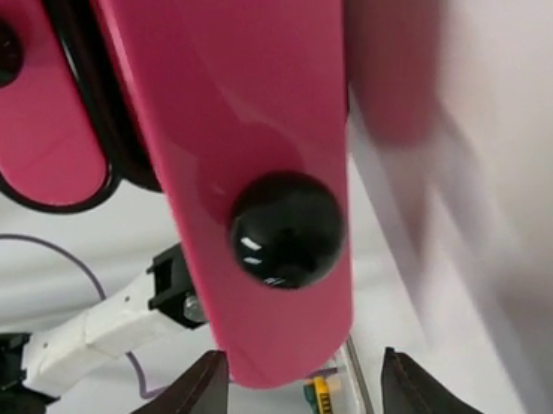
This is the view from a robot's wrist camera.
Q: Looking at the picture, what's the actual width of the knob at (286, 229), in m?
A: 0.028
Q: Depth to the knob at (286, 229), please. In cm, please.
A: 14.2
